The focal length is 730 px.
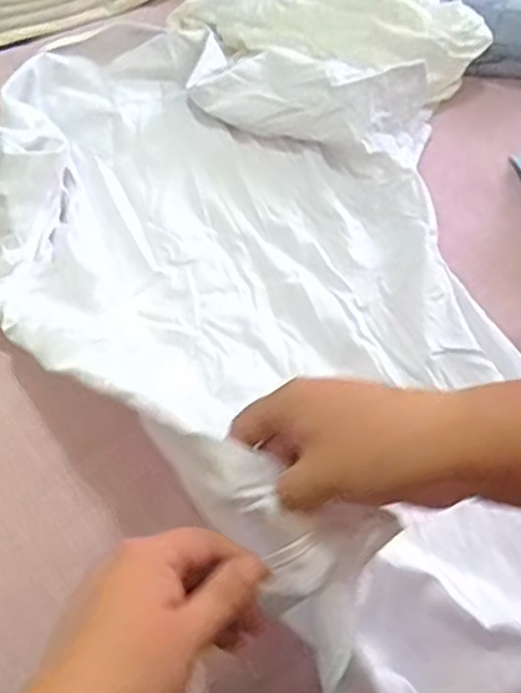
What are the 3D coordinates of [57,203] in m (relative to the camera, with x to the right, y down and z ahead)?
(-0.204, -0.144, 0.710)

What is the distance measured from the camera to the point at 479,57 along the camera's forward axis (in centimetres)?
88.0

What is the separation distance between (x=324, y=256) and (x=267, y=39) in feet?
1.060

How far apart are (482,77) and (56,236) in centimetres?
54.7

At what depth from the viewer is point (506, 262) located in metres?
0.783

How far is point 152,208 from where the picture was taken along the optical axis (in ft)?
2.428

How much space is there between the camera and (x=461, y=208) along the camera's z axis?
80.9cm

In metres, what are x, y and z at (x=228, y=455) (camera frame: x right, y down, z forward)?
(-0.018, 0.057, 0.384)

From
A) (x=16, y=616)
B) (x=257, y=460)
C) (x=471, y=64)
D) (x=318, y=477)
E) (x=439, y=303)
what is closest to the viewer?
(x=318, y=477)

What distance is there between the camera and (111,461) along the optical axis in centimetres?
59.4

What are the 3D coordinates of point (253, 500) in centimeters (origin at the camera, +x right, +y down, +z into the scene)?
(-0.5, 7.8, 37.5)

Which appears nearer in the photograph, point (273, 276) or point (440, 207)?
point (273, 276)

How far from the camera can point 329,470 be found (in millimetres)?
343

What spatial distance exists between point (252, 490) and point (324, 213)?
1.454 ft

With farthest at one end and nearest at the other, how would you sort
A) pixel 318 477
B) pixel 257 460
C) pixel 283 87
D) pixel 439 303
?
pixel 283 87 > pixel 439 303 > pixel 257 460 > pixel 318 477

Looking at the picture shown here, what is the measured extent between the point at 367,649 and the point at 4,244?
1.472ft

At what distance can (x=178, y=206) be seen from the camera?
74.8 cm

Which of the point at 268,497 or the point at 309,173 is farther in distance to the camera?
the point at 309,173

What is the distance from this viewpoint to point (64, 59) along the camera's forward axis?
79.5cm

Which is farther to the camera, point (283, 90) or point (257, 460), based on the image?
point (283, 90)

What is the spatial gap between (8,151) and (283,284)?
0.289 meters

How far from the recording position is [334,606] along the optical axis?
370 millimetres
